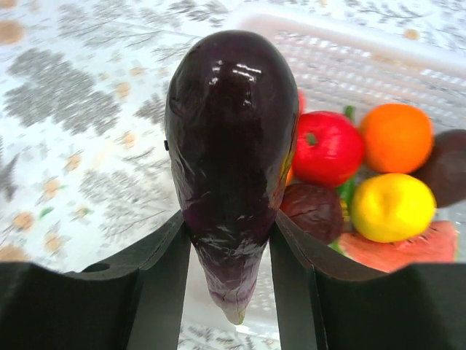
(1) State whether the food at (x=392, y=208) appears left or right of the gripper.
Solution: right
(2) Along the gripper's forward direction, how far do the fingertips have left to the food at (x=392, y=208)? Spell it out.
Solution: sixty-nine millimetres
